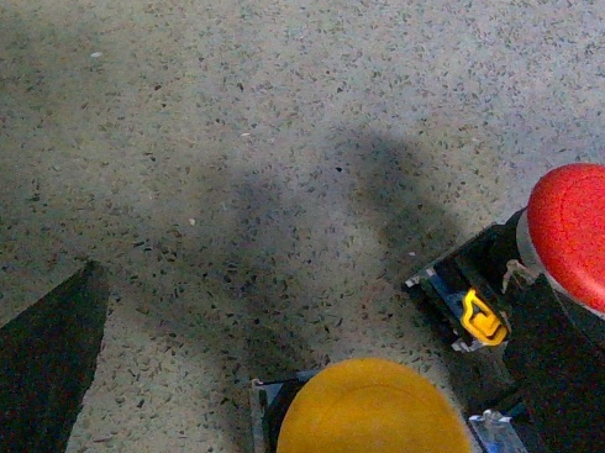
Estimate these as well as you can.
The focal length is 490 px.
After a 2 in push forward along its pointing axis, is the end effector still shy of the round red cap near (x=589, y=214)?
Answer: nope
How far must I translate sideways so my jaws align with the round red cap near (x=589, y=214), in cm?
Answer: right: 7.0 cm
